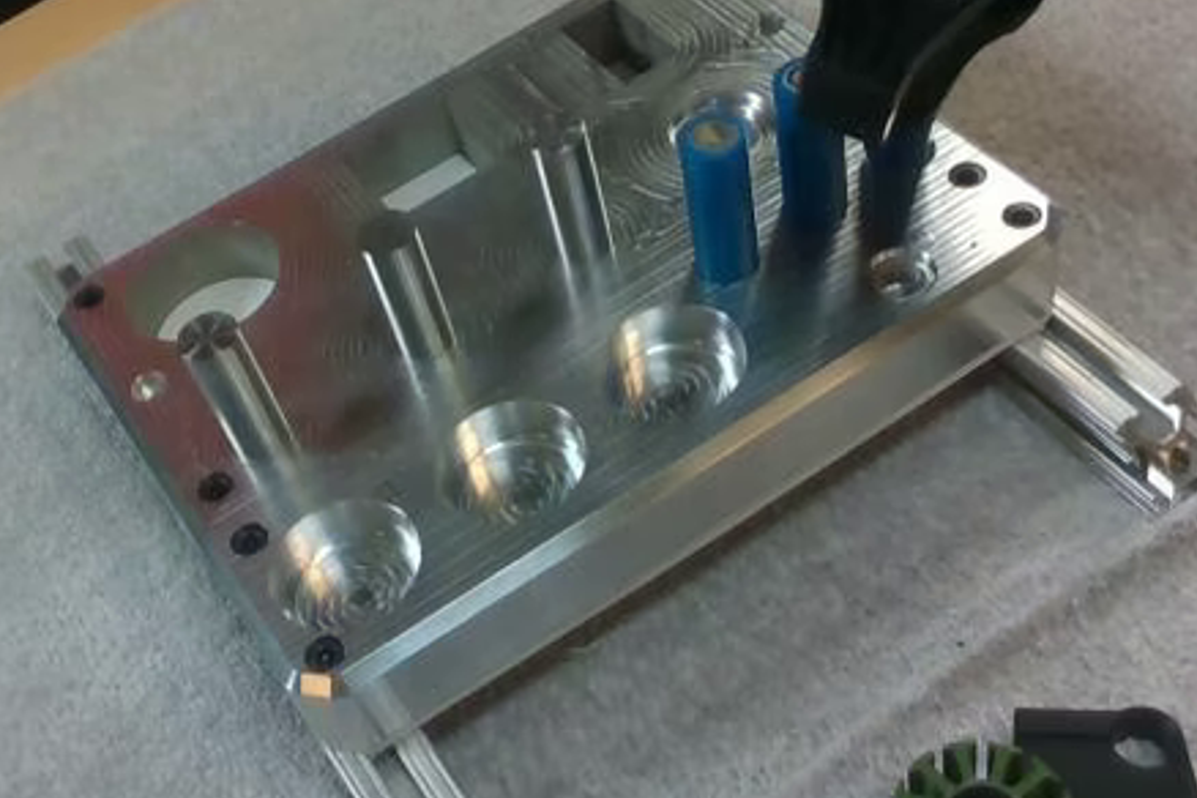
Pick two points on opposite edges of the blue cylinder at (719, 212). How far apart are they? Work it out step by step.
Physical size: about 4.6 cm
Opposite edges: (709, 110), (726, 281)
Apparent size = sqrt((726 - 709)^2 + (281 - 110)^2) = 172 px
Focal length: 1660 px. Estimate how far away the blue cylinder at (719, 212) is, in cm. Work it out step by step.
Depth = focal length * physical size / apparent size = 1660 * 4.6 / 172 = 44.4 cm
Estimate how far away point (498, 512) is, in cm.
42.2
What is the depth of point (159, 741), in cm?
46.3
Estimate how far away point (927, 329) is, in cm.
43.1
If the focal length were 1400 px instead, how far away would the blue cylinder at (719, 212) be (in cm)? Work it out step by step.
Depth = focal length * physical size / apparent size = 1400 * 4.6 / 172 = 37.4 cm
